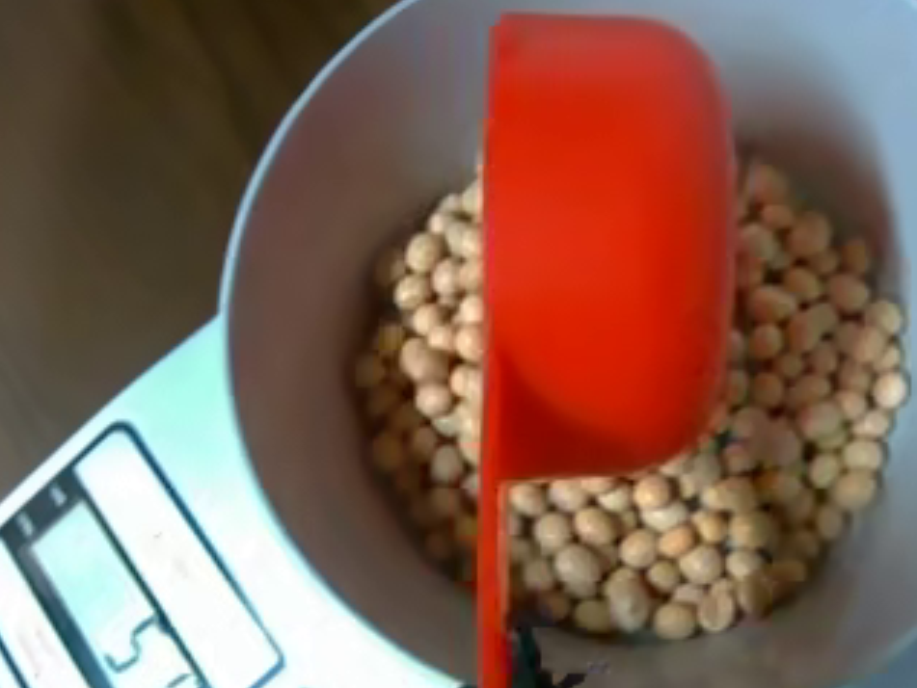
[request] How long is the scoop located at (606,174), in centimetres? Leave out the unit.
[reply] 5.7
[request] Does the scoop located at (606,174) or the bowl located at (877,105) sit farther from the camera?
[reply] bowl
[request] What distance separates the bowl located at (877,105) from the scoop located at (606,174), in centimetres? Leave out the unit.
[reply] 6.3
